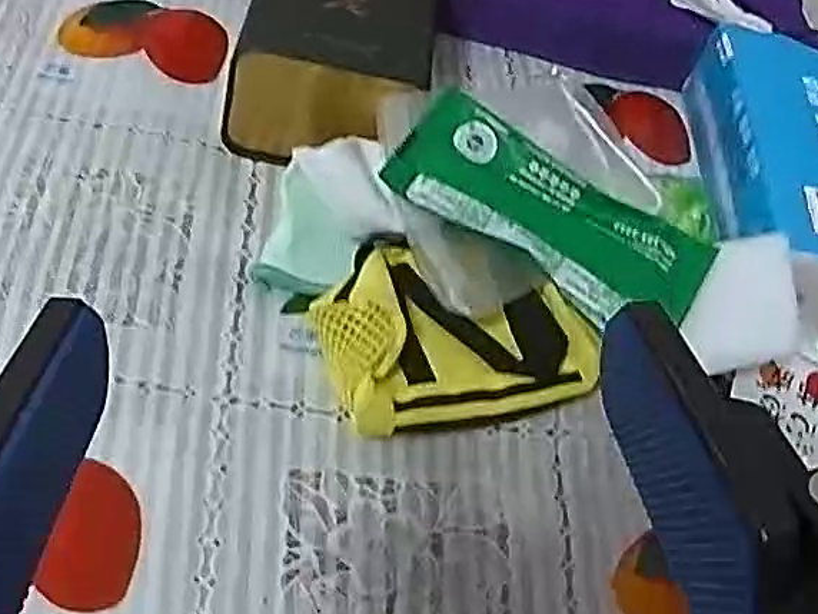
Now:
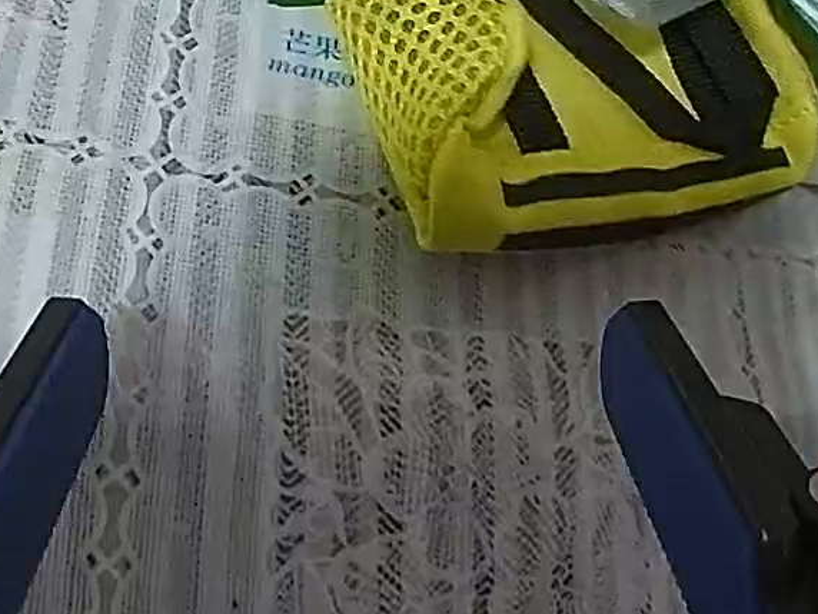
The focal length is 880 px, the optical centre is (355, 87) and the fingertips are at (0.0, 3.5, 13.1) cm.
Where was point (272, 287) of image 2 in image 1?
[283, 456]
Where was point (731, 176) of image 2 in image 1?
[540, 389]
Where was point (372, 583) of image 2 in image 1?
[333, 593]
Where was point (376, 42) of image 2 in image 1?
[330, 334]
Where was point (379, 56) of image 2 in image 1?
[332, 341]
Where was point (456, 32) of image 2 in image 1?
[368, 329]
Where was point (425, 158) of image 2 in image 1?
[352, 392]
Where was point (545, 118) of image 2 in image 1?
[423, 365]
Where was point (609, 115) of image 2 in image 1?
[463, 360]
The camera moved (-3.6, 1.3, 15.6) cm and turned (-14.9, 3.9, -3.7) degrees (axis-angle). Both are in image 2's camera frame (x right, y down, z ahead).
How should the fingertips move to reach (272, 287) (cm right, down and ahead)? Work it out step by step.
Same point in image 1: (283, 456)
Lens distortion: too large to triangulate
Estimated depth ~ 14.4 cm
Right of the camera = (x - centre x) * depth / focal length = (272 - 355) * 14.4 / 880 = -1.4 cm
Down from the camera = (y - centre y) * depth / focal length = (287 - 87) * 14.4 / 880 = 3.3 cm
Offset = (right, down, depth) - fingertips = (-1.4, 3.3, 14.4) - (0.0, 3.5, 13.1) = (-1.4, -0.2, 1.3) cm
Between the fingers? maybe
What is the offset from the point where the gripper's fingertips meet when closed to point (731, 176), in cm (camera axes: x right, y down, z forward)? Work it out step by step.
Same point in image 1: (540, 389)
Lens distortion: large, but it mostly cancels out here
With the camera's turn undone = (540, 389) rotated by (14.9, -3.9, 3.7) degrees = (459, 156)
Parallax in x = 459 - 731 = -272 px
Pixels from centre = 459 - 355 = 104 px
Depth = (focal length * move right - pixels from centre * move ahead) / parallax = (880 * (-3.6) - 104 * 15.6) / (-272) = (-3168 - 1622.4) / (-272) = -4790.4 / (-272) = 17.6 cm
Right of the camera ~ 8.1 cm
Down from the camera ~ 1.9 cm
Offset = (right, down, depth) - fingertips = (8.1, 1.9, 17.6) - (0.0, 3.5, 13.1) = (8.1, -1.6, 4.5) cm
Between the fingers? no
